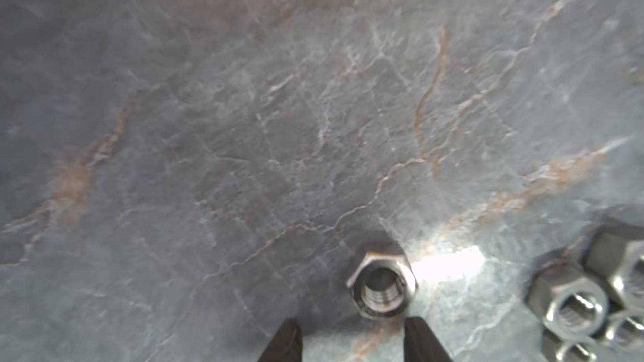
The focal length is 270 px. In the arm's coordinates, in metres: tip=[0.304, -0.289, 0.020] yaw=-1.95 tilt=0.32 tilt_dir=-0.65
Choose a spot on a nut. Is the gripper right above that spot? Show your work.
Nut: at (634, 258)
Spot straight below the gripper: (348, 319)
Error right in the image ≈ 0.096 m
Error up in the image ≈ 0.024 m
Image right, in the arm's axes = (cos(yaw), sin(yaw)) = (cos(-1.95), sin(-1.95)) = (-0.370, -0.929)
Image up, in the arm's axes = (-sin(yaw), cos(yaw)) = (0.929, -0.370)
Move = error right * image right + error up * image up = 0.096 * (-0.370, -0.929) + 0.024 * (0.929, -0.370) = (-0.013, -0.098) m
New position = tip + move = (0.304, -0.289) + (-0.013, -0.098) = (0.291, -0.387) m
Length of the move = sqrt((-0.013)^2 + (-0.098)^2) = 0.099 m
Lined up (within 0.02 m)? 0.099 >= 0.02, so no
